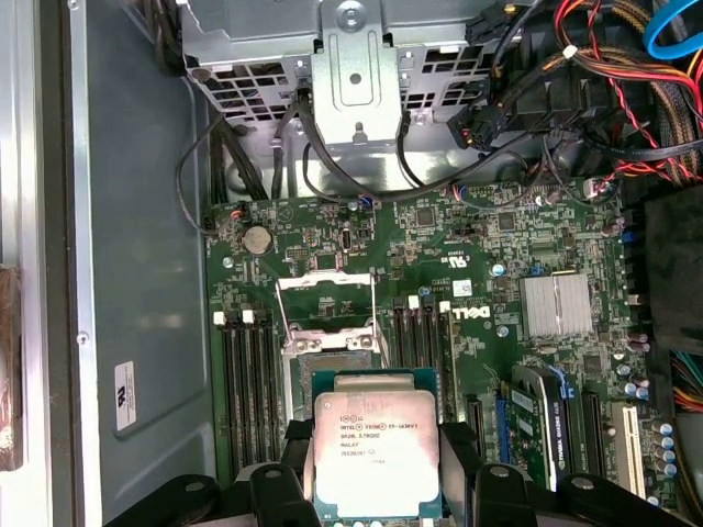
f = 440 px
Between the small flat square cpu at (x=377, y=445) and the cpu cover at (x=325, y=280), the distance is 18.2 centimetres.
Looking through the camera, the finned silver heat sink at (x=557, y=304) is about 30.1 centimetres away.
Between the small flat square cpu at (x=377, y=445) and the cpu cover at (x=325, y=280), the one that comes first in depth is the small flat square cpu.
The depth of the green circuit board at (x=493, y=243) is 31.5 centimetres.
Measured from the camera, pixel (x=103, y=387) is 19.0 centimetres away.
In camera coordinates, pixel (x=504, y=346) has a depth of 31.0 centimetres.
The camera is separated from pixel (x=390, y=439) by 14.4 centimetres.
